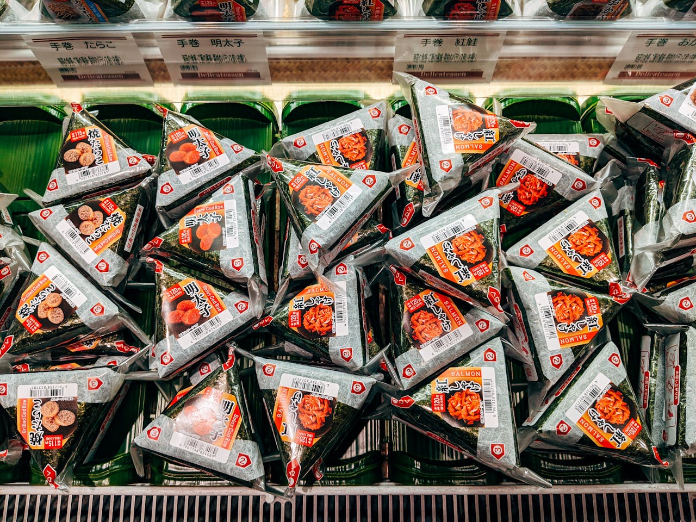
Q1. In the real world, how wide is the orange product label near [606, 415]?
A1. 54 millimeters

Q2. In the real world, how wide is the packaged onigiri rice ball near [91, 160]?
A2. 86 millimeters

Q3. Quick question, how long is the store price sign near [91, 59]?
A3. 98 millimeters

